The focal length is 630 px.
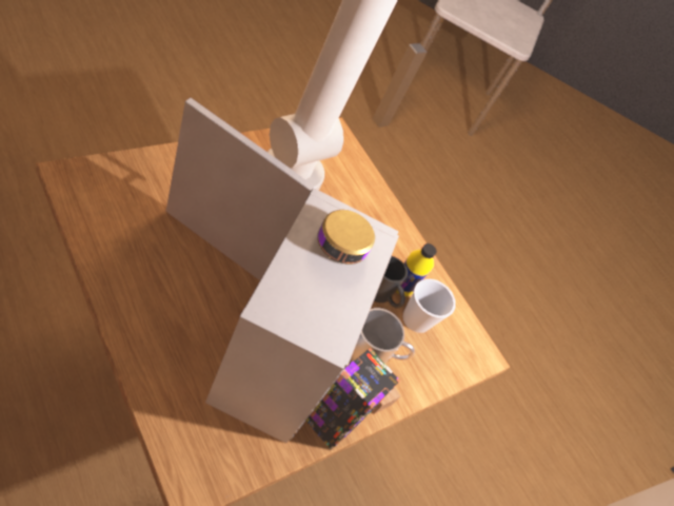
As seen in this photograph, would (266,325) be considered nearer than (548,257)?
Yes

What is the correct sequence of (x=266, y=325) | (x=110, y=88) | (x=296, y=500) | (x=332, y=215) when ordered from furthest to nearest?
(x=110, y=88) > (x=296, y=500) > (x=332, y=215) > (x=266, y=325)

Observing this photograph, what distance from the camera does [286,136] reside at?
1.292 metres

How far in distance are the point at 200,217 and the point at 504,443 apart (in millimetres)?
1308

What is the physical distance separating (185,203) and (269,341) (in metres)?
0.462

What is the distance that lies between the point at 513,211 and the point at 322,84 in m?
1.696

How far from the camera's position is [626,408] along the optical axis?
224.6cm

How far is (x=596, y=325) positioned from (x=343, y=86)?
1718 millimetres

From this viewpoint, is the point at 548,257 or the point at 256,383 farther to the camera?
the point at 548,257

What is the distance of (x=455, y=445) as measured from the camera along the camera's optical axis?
1937 mm

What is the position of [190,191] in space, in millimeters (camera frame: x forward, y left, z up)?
(1184, 278, 117)

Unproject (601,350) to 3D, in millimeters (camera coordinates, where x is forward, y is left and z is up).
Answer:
(2373, -1004, -369)

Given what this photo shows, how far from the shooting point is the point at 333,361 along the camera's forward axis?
0.846 metres

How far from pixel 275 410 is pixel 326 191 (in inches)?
23.69

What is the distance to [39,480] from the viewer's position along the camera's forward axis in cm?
151.7

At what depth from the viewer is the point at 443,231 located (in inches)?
97.21

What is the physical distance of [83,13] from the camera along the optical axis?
99.43 inches

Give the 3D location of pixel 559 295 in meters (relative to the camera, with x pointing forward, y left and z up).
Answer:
(2.471, -0.879, -0.168)

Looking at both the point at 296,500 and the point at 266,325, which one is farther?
the point at 296,500

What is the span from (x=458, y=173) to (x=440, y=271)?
4.514 feet

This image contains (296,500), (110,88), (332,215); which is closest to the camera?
(332,215)

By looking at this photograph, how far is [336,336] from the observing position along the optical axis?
2.856 feet

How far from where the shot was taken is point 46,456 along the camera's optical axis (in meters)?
1.551
